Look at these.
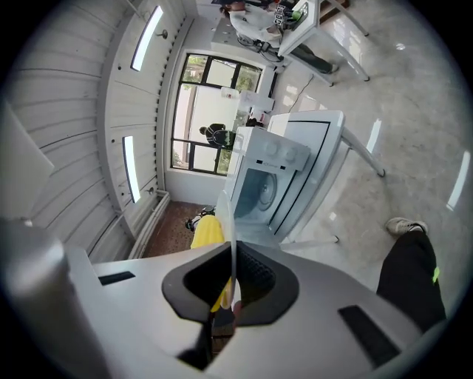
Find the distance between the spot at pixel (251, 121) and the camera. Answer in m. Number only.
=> 2.37
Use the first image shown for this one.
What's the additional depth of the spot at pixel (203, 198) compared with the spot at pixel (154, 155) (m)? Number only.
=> 1.14
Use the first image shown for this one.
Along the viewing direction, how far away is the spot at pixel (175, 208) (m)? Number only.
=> 3.41
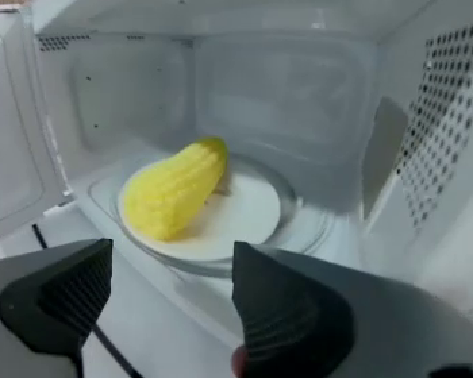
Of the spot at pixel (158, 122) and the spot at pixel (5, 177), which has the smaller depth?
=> spot at pixel (5, 177)
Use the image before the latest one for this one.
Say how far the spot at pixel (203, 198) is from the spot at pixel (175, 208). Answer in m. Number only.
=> 1.02
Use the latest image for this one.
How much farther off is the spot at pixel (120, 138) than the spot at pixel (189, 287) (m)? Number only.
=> 0.10
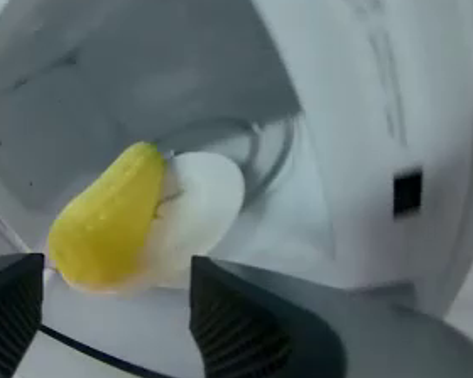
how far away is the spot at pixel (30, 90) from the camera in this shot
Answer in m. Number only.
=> 0.24
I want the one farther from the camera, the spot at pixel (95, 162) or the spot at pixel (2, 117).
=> spot at pixel (95, 162)
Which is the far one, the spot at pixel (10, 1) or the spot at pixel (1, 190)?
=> spot at pixel (1, 190)
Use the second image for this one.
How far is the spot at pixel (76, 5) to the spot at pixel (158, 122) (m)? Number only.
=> 0.25
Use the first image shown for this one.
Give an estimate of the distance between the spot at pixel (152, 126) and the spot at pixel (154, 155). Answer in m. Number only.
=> 0.84
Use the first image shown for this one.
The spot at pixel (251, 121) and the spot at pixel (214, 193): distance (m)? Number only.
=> 2.55
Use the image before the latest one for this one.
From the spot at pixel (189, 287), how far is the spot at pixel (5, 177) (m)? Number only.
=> 0.22
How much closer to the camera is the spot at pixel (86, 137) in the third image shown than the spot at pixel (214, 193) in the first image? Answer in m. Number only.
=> 3.54
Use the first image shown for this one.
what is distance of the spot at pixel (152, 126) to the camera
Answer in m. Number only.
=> 2.23
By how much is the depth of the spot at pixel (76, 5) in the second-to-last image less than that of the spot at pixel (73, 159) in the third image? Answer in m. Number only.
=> 0.23
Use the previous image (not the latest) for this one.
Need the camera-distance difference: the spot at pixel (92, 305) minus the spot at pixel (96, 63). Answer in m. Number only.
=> -0.10
